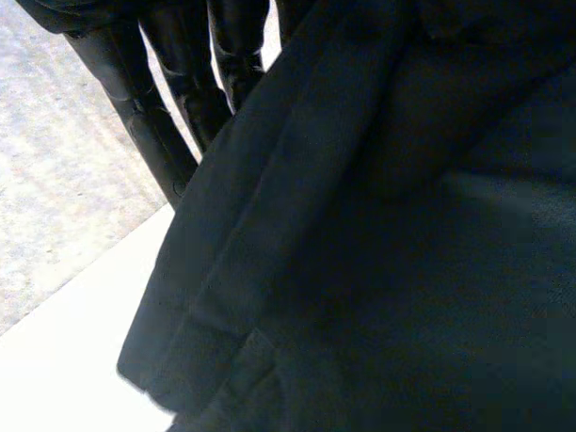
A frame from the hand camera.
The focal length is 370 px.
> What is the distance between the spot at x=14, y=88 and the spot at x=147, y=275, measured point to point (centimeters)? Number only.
29.1
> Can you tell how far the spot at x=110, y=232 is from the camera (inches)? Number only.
21.5
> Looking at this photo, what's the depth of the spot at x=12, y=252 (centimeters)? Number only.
48.0
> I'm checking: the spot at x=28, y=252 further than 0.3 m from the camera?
Yes
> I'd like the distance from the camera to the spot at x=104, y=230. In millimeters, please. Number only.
542
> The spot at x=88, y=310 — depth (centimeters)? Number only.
43.9
